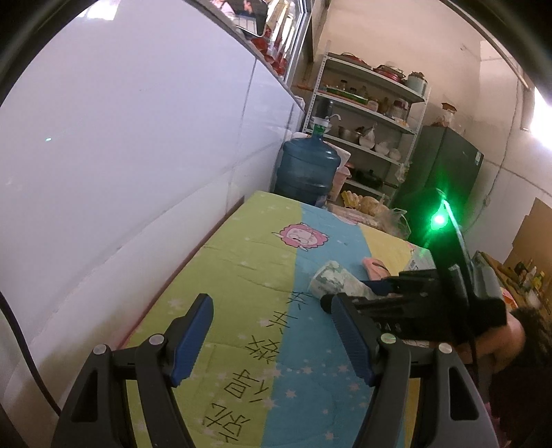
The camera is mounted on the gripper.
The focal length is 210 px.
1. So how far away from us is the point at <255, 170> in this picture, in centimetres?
49.8 cm
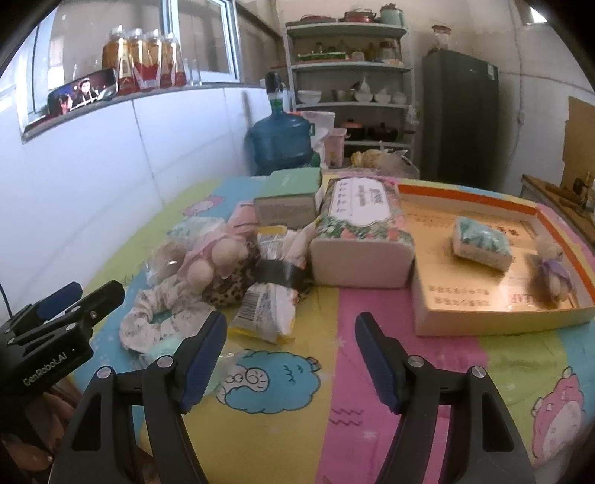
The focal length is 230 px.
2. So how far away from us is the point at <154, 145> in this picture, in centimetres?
40.0 cm
